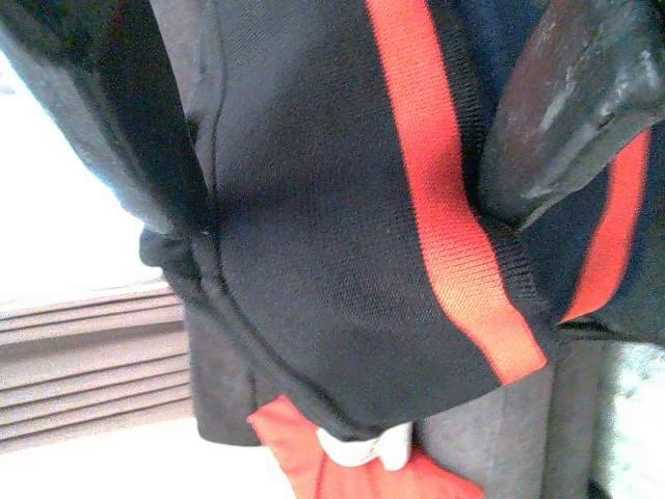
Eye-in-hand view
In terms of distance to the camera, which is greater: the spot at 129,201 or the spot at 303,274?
The spot at 303,274, by depth.
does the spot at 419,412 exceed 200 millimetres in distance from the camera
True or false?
false
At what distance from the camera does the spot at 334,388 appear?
It's roughly 119 millimetres from the lens.
